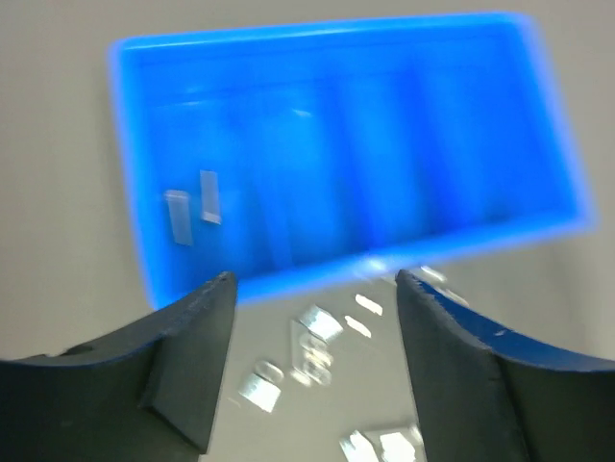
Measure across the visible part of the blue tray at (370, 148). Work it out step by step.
True span ≈ 19.9 cm
Edges: (332, 22), (368, 276)
Span in pixels = √((368 - 332)² + (276 - 22)²) = 257 px
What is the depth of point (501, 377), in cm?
6.4
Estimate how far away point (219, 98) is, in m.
0.35
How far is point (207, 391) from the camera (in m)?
0.11
